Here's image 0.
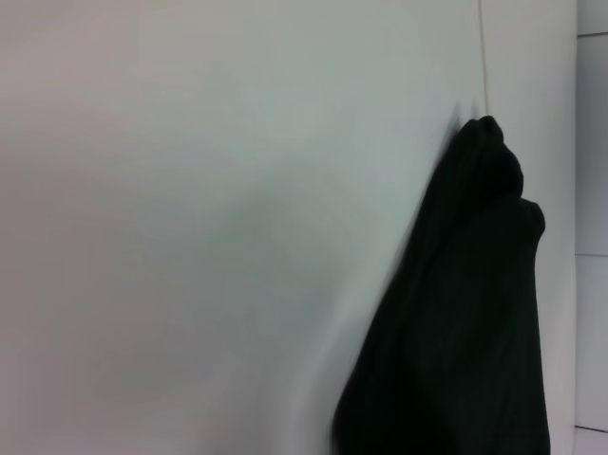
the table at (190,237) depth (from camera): 4.5 inches
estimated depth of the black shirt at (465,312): 9.9 inches
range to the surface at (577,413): 45.6 inches
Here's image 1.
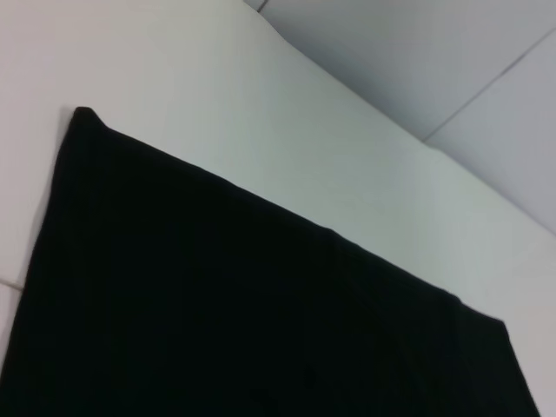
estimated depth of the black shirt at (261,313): 15.0 inches
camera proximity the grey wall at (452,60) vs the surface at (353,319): The surface at (353,319)
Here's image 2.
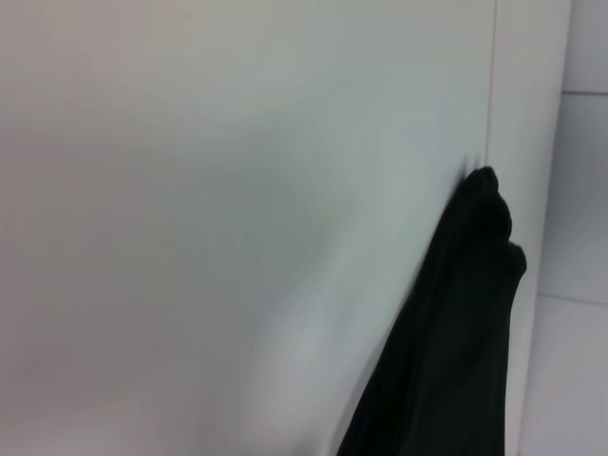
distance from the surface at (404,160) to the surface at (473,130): 5.5 inches
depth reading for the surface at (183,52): 4.0 inches
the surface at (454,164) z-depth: 12.5 inches
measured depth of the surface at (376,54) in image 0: 7.8 inches
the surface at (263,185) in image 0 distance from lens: 5.4 inches
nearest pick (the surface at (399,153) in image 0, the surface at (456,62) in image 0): The surface at (399,153) in image 0
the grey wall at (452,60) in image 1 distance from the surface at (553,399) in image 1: 20.1 inches
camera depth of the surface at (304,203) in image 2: 6.1 inches
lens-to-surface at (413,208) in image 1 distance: 27.2 inches
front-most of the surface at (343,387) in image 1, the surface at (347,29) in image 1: The surface at (343,387) in image 1
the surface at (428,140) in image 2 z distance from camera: 10.3 inches
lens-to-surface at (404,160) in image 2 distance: 9.2 inches
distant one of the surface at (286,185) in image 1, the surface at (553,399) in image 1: The surface at (553,399) in image 1
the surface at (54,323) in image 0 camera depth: 3.5 inches
